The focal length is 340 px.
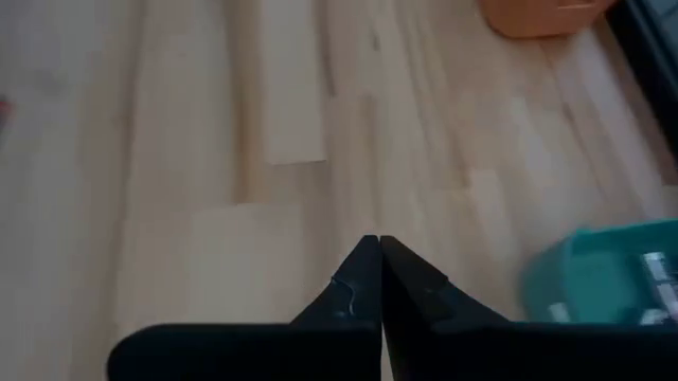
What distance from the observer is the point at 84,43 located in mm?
267

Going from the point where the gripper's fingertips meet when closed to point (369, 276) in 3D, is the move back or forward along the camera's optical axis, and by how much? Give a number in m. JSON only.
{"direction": "back", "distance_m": 0.034}

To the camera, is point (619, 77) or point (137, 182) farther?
point (619, 77)

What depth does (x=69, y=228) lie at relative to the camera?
21.8cm

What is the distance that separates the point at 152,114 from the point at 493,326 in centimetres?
26.9

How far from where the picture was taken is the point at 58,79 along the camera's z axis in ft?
0.838

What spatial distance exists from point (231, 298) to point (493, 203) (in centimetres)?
17.9

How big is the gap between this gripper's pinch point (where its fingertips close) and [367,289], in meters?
0.040

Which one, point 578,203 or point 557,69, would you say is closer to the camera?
point 578,203

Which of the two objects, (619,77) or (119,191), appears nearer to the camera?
(119,191)

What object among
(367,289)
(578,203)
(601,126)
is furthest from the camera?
(601,126)

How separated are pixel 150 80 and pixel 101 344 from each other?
0.182m

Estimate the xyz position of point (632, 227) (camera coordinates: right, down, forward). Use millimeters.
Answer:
(172, 20, 200)

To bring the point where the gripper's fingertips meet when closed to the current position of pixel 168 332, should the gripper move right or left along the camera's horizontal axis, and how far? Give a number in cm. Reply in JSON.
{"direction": "left", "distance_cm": 2.8}

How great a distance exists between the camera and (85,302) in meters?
0.204

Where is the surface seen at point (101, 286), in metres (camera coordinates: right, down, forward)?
(-0.146, 0.057, 0.207)

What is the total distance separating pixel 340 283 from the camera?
72mm

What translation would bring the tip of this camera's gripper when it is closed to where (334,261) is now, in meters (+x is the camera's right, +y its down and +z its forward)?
(-0.015, 0.025, 0.106)

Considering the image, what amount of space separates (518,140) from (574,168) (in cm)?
4.3

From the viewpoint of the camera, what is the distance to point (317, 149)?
0.241 metres

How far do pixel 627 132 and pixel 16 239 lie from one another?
0.425 metres

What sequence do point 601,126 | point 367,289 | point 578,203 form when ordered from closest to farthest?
1. point 367,289
2. point 578,203
3. point 601,126

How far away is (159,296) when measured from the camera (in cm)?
20.6

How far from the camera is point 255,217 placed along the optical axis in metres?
0.224

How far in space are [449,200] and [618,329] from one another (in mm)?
202

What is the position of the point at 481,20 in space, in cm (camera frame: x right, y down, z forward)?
(11.7, -14.4, 28.5)

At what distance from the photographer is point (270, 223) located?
0.223 m
